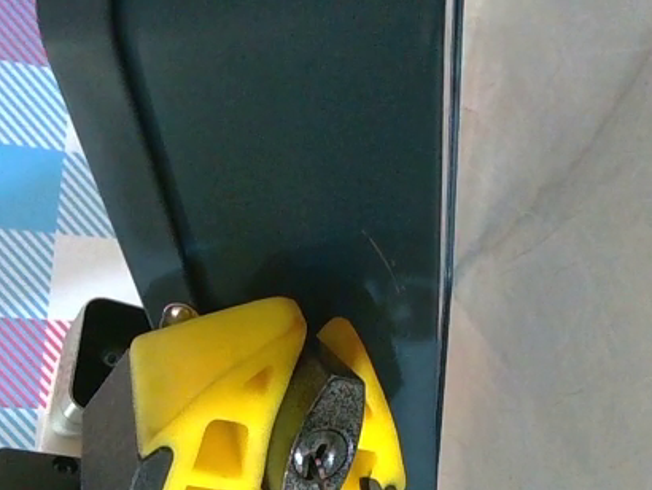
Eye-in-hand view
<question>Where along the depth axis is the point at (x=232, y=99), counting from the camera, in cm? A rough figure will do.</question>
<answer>About 12 centimetres from the camera.</answer>
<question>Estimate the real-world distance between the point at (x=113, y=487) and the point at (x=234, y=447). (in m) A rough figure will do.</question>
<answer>Just about 0.02 metres.</answer>
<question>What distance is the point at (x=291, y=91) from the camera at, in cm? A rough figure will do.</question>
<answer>Estimated at 12 centimetres.</answer>
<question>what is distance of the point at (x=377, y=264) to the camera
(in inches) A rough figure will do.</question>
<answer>It's 5 inches away.</answer>
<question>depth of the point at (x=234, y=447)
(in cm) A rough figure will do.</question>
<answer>I'd estimate 12 centimetres.</answer>
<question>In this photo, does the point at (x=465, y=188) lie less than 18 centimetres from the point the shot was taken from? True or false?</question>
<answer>False</answer>
